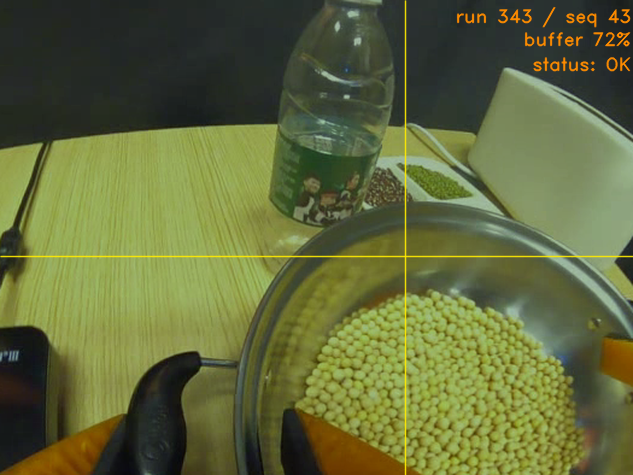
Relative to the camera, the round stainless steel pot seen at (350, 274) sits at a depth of 0.214 metres.
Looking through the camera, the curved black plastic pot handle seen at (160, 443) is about 0.104 metres away.
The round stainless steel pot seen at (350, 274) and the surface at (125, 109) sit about 0.421 metres from each other.
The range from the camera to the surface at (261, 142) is 0.446 metres.
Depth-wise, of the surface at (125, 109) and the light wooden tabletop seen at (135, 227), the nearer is the light wooden tabletop seen at (135, 227).
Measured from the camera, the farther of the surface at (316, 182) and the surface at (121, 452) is the surface at (316, 182).
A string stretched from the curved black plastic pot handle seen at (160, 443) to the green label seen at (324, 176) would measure 0.183 metres.
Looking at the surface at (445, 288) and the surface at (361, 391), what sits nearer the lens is the surface at (361, 391).
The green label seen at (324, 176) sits 0.231 metres from the camera.
